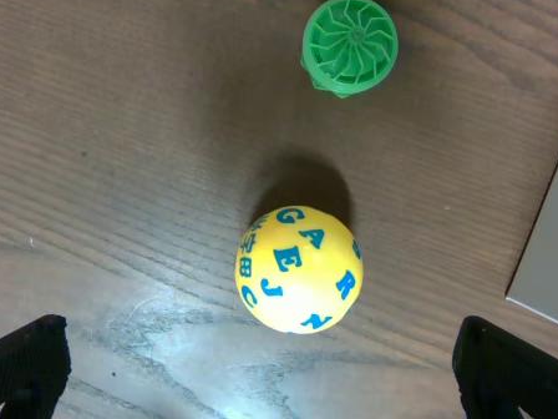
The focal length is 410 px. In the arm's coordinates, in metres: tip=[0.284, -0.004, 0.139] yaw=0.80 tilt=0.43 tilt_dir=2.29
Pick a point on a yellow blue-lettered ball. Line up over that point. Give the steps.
Yellow blue-lettered ball: pixel (298, 256)
Where the gripper would land: (245, 260)
Offset right in the picture ≈ 0.024 m
Offset up in the picture ≈ 0.004 m
Picture right, in the arm's axes = (cos(yaw), sin(yaw)) = (cos(0.80), sin(0.80)) = (0.697, 0.717)
Picture up, in the arm's axes = (-sin(yaw), cos(yaw)) = (-0.717, 0.697)
Move = offset right × picture right + offset up × picture up = 0.024 × (0.697, 0.717) + 0.004 × (-0.717, 0.697) = (0.014, 0.020) m
Target = tip + move = (0.284, -0.004) + (0.014, 0.020) = (0.298, 0.016) m
Distance to move = √(0.014² + 0.020²) = 0.024 m
Lined up to begin with (within 0.02 m)? 0.024 ≥ 0.02, so no
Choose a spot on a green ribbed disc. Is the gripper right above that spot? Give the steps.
Green ribbed disc: pixel (350, 46)
Where the gripper would land: (245, 260)
Offset right in the picture ≈ 0.055 m
Offset up in the picture ≈ 0.111 m
Picture right, in the arm's axes = (cos(yaw), sin(yaw)) = (cos(0.80), sin(0.80)) = (0.697, 0.717)
Picture up, in the arm's axes = (-sin(yaw), cos(yaw)) = (-0.717, 0.697)
Move = offset right × picture right + offset up × picture up = 0.055 × (0.697, 0.717) + 0.111 × (-0.717, 0.697) = (-0.041, 0.117) m
Target = tip + move = (0.284, -0.004) + (-0.041, 0.117) = (0.243, 0.113) m
Distance to move = √((-0.041)² + 0.117²) = 0.124 m
Lined up (within 0.02 m)? 0.124 ≥ 0.02, so no
